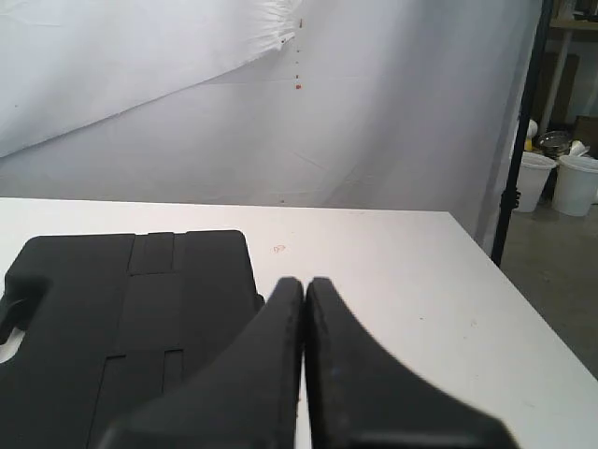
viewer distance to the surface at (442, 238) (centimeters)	66.2
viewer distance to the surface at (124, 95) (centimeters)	92.5
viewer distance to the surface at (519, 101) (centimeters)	100.8
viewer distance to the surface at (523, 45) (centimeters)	96.1
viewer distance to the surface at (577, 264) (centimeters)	218.6
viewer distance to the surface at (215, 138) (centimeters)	97.8
